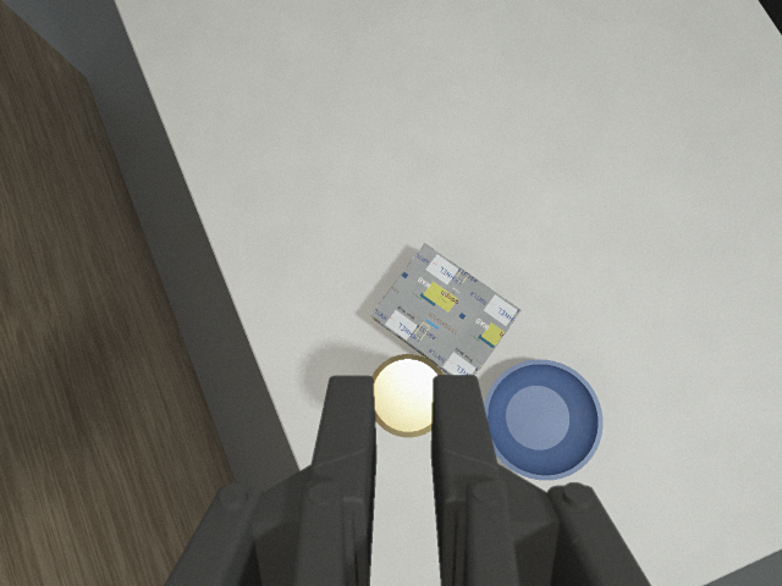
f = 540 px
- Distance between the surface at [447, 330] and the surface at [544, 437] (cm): 12.3
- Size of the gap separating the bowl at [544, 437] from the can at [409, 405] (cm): 3.3
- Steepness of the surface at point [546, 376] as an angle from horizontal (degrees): 39
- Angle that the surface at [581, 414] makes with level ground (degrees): 38
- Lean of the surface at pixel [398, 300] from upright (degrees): 90
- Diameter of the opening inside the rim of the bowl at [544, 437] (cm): 8.9
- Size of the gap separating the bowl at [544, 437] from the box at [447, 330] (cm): 1.6
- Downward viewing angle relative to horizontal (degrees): 79
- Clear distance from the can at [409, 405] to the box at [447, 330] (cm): 0.5
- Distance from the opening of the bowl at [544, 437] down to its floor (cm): 1.9
